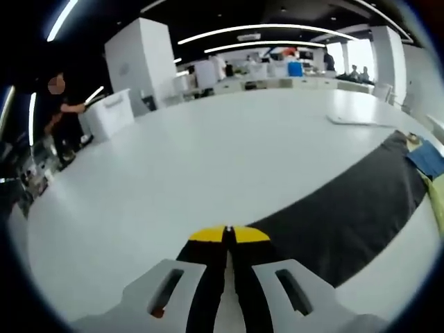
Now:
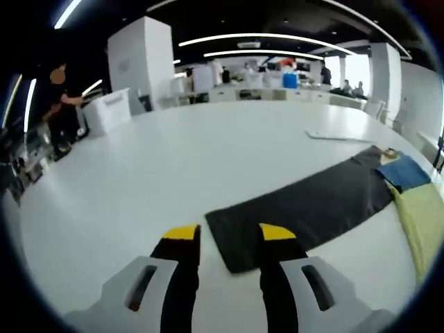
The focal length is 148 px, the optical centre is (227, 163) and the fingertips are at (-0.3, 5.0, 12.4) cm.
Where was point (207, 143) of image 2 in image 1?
[216, 137]
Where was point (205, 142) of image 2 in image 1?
[213, 136]
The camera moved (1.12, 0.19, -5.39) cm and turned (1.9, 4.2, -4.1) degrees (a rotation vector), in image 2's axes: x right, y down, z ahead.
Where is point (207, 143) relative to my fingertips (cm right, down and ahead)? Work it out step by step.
Match in image 1: (216, 137)
Lens distortion: small
Without the rotation = (216, 137) rotated by (-1.9, -4.2, 4.1) degrees = (207, 141)
Parallax in y = 141 - 143 = -2 px, too small to triangulate
Depth ≈ 35.3 cm
Right of the camera = (x - centre x) × depth / focal length = (207 - 227) × 35.3 / 148 = -4.8 cm
Down from the camera = (y - centre y) × depth / focal length = (143 - 163) × 35.3 / 148 = -4.8 cm
Offset = (right, down, depth) - fingertips = (-4.8, -4.8, 35.3) - (-0.3, 5.0, 12.4) = (-4.5, -9.8, 22.9) cm
Between the fingers? no
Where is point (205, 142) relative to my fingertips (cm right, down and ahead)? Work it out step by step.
Match in image 1: (213, 136)
Lens distortion: small
Without the rotation = (213, 136) rotated by (-1.9, -4.2, 4.1) degrees = (204, 139)
Parallax in y = 139 - 142 = -3 px, too small to triangulate
Depth ≈ 36.4 cm
Right of the camera ≈ -5.5 cm
Down from the camera ≈ -5.3 cm
Offset = (right, down, depth) - fingertips = (-5.5, -5.3, 36.4) - (-0.3, 5.0, 12.4) = (-5.2, -10.3, 24.0) cm
Between the fingers? no
